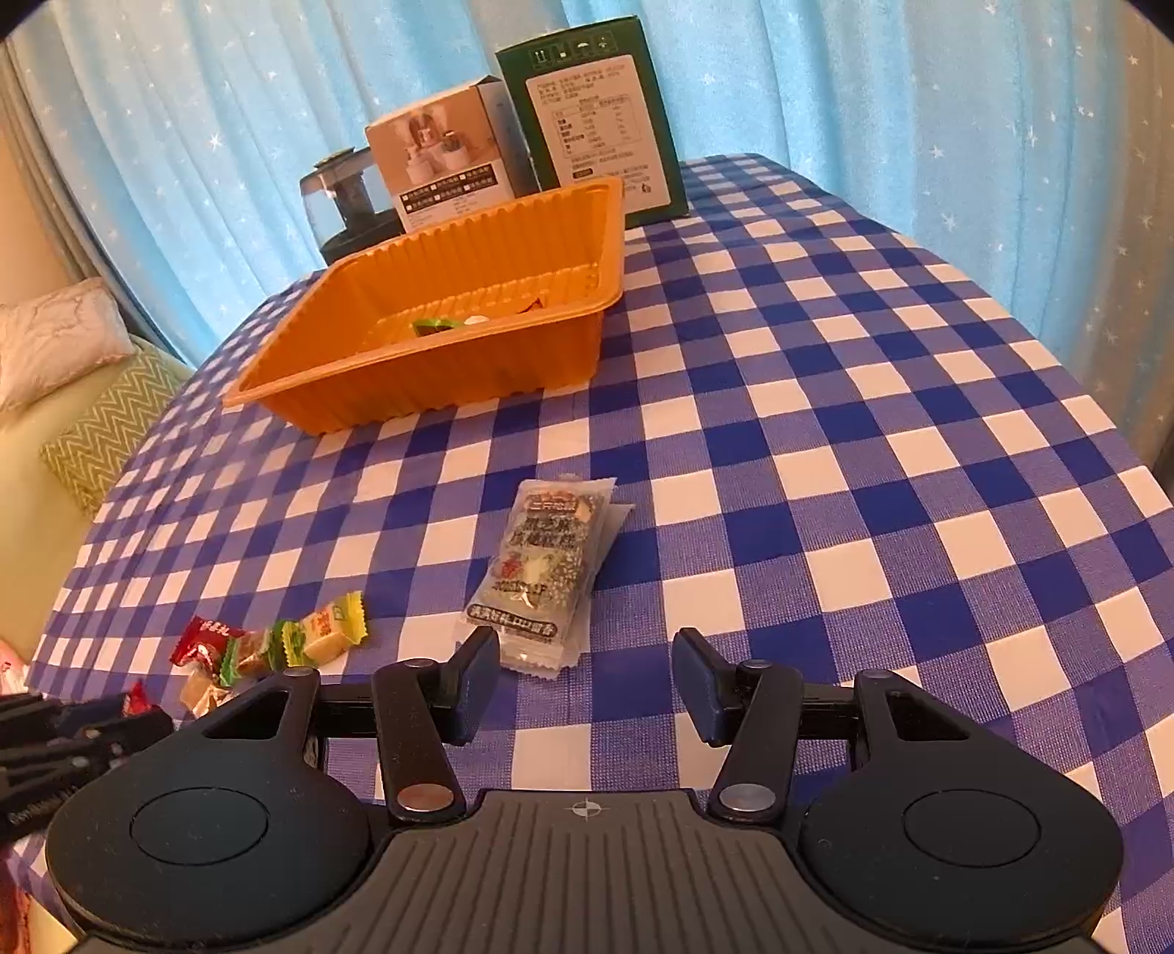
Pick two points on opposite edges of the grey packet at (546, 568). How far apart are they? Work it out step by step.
Real size ≈ 3.9 cm
Opposite edges: (498, 551), (592, 585)
Apparent size = √((592 − 498)² + (585 − 551)²) = 100 px
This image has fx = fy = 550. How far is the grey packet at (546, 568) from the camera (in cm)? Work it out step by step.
Depth = focal length × real size / apparent size = 550 × 3.9 / 100 = 21.4 cm
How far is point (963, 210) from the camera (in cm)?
57.5
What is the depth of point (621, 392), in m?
0.297
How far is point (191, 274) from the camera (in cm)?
101.3
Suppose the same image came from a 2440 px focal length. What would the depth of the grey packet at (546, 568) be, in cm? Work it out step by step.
Depth = focal length × real size / apparent size = 2440 × 3.9 / 100 = 95.2 cm
